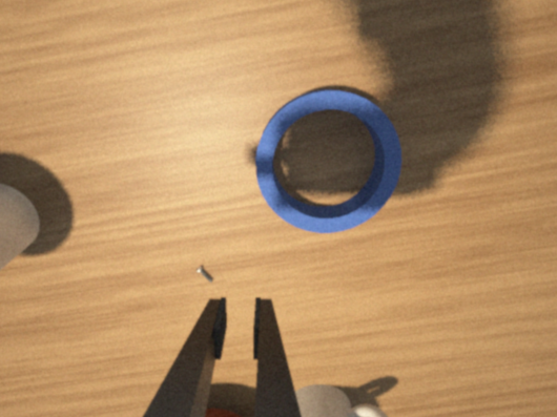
What's the camera's distance to the bolt seen at [204, 274], in mm? No need to be exact.
I'd say 275 millimetres.
Estimate depth: pixel [333, 292]. Measure in mm. No need to be exact.
Estimated at 286 millimetres.
Is the gap between the camera and pixel [48, 269] smaller than 600 millimetres? (yes/no)
yes
depth from camera for pixel [0, 71]
Measure in mm. No need to be exact.
Around 221 millimetres.
depth from camera for pixel [294, 297]
Measure in mm. No need to be exact.
Around 288 millimetres.
